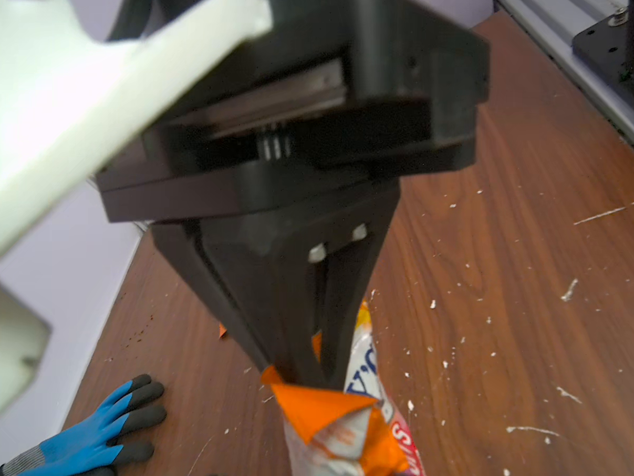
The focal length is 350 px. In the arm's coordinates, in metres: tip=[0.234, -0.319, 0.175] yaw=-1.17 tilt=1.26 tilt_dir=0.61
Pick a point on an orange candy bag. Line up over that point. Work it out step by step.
Orange candy bag: pixel (338, 474)
Where the gripper would land: (304, 474)
Offset right in the image ≈ 0.006 m
Offset up in the image ≈ 0.001 m
Image right, in the arm's axes = (cos(yaw), sin(yaw)) = (cos(-1.17), sin(-1.17)) = (0.390, -0.921)
Image up, in the arm's axes = (-sin(yaw), cos(yaw)) = (0.921, 0.390)
Move = offset right × image right + offset up × image up = 0.006 × (0.390, -0.921) + 0.001 × (0.921, 0.390) = (0.003, -0.005) m
New position = tip + move = (0.234, -0.319) + (0.003, -0.005) = (0.237, -0.324) m
Length of the move = √(0.003² + (-0.005)²) = 0.006 m
Lined up before the move (within 0.02 m)? 0.006 < 0.02, so yes
